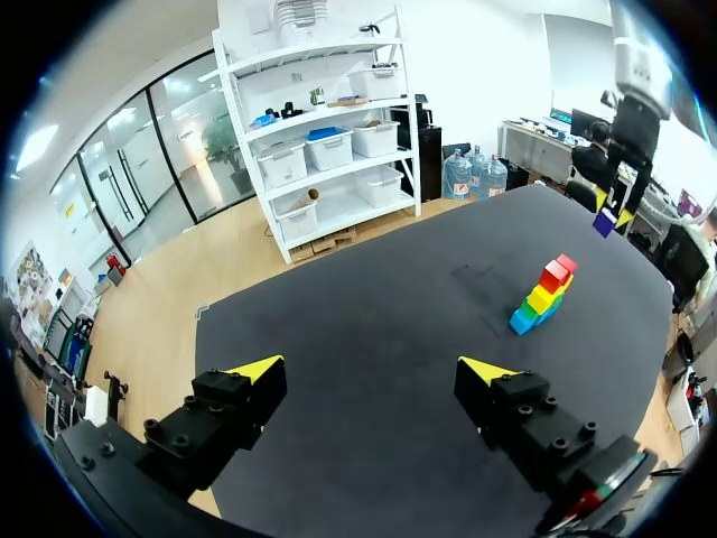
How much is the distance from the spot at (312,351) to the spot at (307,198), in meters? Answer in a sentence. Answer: The distance of the spot at (312,351) from the spot at (307,198) is about 1.331 m.
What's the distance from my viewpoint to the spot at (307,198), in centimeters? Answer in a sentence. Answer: The z-distance from the camera to the spot at (307,198) is 147.6 cm.
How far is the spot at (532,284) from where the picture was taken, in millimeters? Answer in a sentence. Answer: The spot at (532,284) appears at a camera distance of 376 mm.
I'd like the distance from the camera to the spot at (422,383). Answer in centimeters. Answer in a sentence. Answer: The camera sees the spot at (422,383) at a depth of 28.6 cm.
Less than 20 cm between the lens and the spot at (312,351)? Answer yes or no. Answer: No.
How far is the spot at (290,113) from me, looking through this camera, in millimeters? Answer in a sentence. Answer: The spot at (290,113) lies at roughly 1220 mm from the camera.
